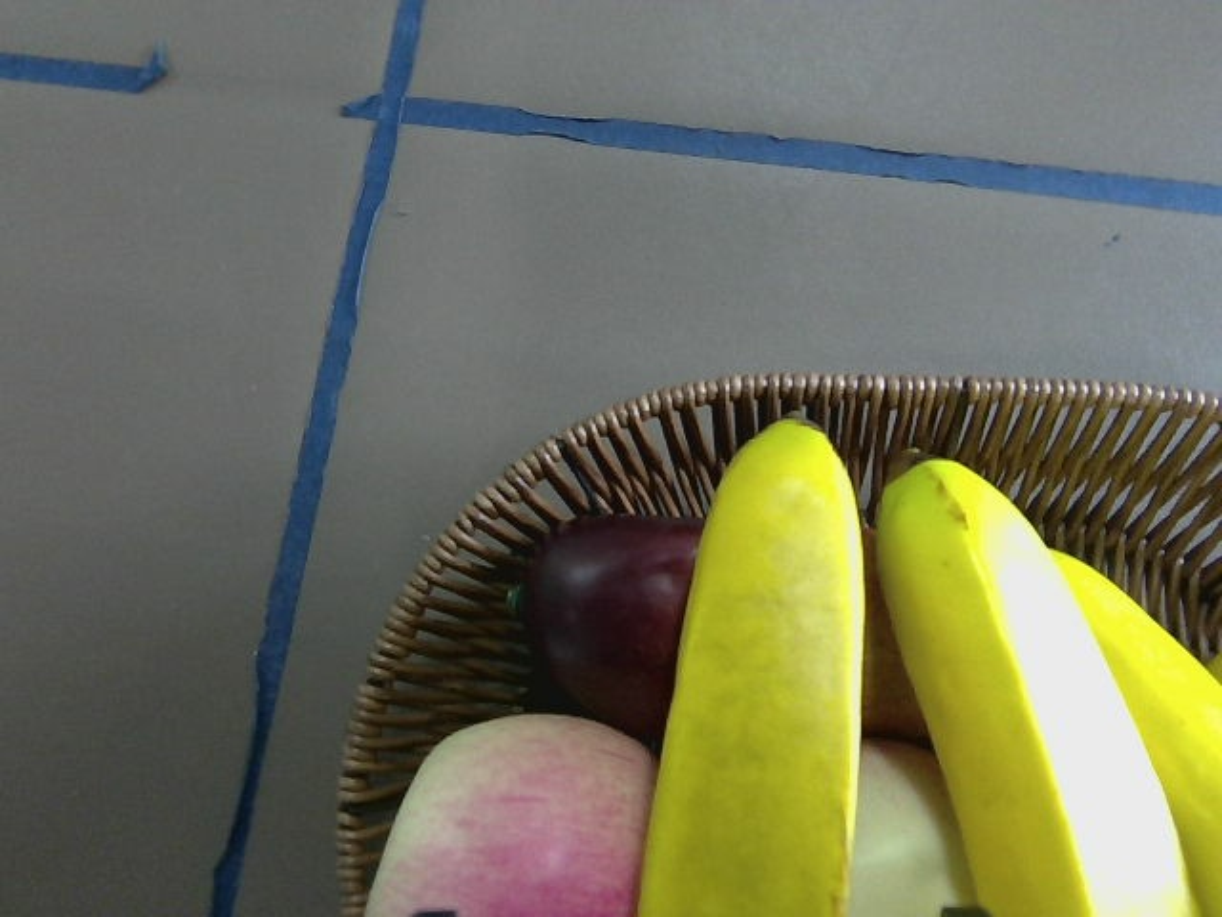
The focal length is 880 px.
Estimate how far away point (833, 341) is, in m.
0.283
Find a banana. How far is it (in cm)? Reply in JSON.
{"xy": [753, 812], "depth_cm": 16.7}
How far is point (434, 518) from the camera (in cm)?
28.5
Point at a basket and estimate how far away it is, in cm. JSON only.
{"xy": [1114, 467], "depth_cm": 24.4}
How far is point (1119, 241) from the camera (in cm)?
27.9
